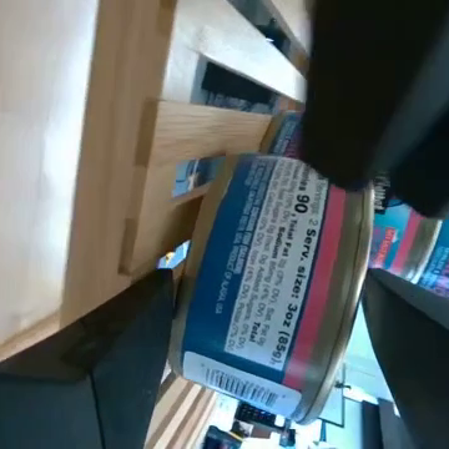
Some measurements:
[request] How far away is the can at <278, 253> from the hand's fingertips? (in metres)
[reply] 0.015 metres.
